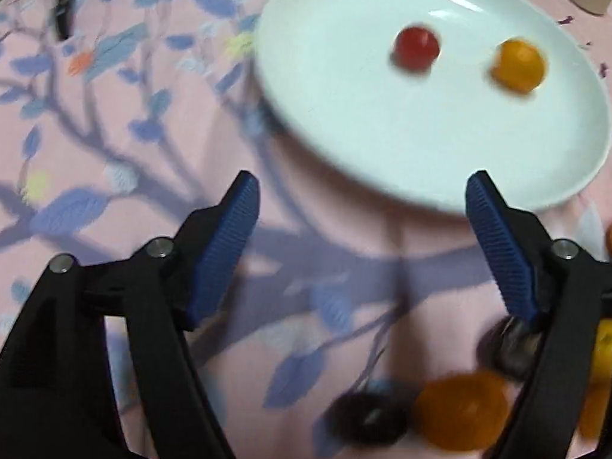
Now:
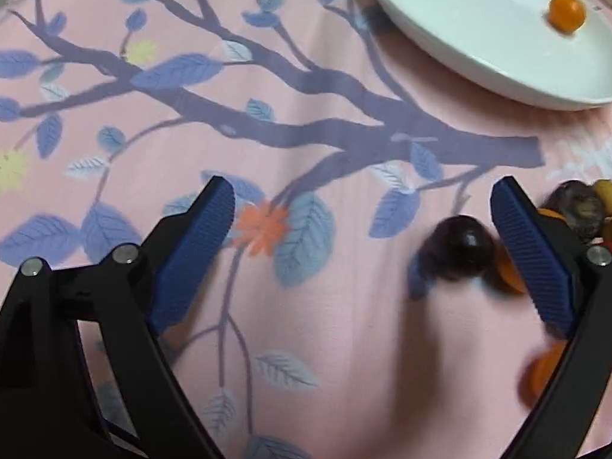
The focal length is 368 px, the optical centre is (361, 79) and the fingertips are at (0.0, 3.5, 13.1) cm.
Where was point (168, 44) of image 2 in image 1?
[59, 174]
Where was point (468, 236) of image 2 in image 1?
[370, 416]
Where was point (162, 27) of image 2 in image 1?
[55, 150]
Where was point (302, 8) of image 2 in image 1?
[192, 106]
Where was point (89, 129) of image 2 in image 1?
[5, 279]
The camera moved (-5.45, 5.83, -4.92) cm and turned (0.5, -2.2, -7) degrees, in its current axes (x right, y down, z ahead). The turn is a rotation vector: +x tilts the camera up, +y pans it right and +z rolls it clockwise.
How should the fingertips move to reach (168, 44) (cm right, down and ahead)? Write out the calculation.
In image 1: (59, 174)
Lens distortion: too large to triangulate
Depth: about 21.3 cm
Right of the camera: about -12.4 cm
Down from the camera: about -2.3 cm
From the fingertips = (right, down, depth) - fingertips = (-12.4, -2.3, 21.3) - (0.0, 3.5, 13.1) = (-12.4, -5.8, 8.2) cm
If I closed now, would that point be between the fingertips? no
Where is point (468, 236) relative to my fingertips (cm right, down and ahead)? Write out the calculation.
In image 1: (370, 416)
Lens distortion: too large to triangulate
Depth: about 13.7 cm
Right of the camera: about 4.4 cm
Down from the camera: about 6.4 cm
From the fingertips = (right, down, depth) - fingertips = (4.4, 6.4, 13.7) - (0.0, 3.5, 13.1) = (4.4, 2.9, 0.6) cm
If I closed now, would that point be between the fingertips? no
